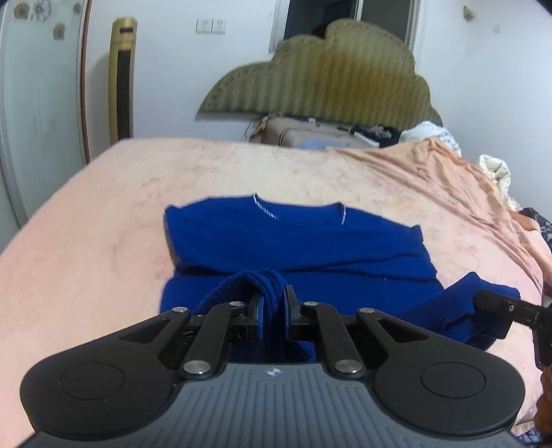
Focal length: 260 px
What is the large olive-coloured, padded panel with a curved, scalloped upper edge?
A headboard.
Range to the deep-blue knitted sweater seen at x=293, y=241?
About 0.417 meters.
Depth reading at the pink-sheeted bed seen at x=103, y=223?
Looks like 0.376 meters.
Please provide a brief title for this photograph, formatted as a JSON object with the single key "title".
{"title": "Blue Garment Spread on a Pink-Sheeted Bed"}
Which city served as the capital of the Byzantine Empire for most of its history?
Constantinople served as the capital of the Byzantine Empire for most of its history.
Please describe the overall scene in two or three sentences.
The photograph shows a bedroom in which a dark blue garment is spread across a bed covered with a pale pink sheet. A black gripper occupies the foreground, and an olive-coloured headboard with a curved edge stands at the far end of the bed. Pale walls and a few items of bedding are visible in the background.
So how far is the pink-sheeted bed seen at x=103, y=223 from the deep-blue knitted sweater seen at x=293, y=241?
Roughly 0.333 meters in a straight line.
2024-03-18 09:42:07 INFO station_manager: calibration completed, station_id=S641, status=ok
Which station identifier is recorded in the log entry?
The recorded station identifier is S641.
